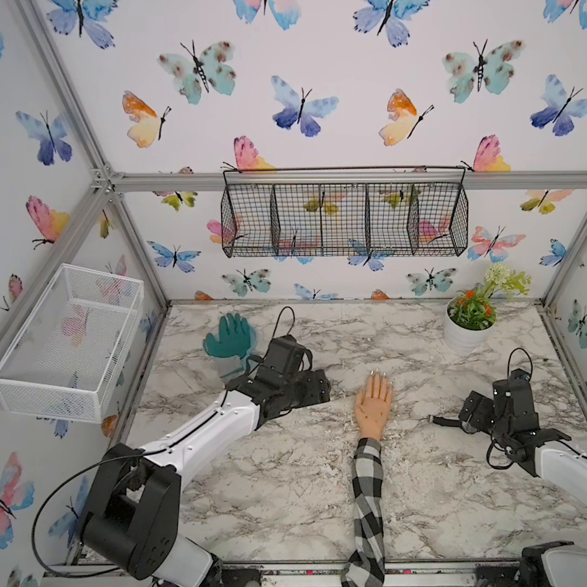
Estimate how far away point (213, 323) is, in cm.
118.3
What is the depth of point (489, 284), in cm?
105.5
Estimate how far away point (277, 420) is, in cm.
98.5
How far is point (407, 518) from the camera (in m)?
0.842
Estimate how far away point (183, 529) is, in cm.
83.5
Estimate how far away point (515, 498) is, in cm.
86.7
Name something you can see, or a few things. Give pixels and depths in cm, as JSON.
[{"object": "black white plaid sleeve", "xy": [368, 559], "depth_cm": 74.5}, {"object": "potted plant white pot", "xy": [471, 313], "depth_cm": 99.8}, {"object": "green rubber glove", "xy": [236, 337], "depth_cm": 113.9}]
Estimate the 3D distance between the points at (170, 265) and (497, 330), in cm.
95.7
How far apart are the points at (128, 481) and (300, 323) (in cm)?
75.2
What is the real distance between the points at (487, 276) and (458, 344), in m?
0.190
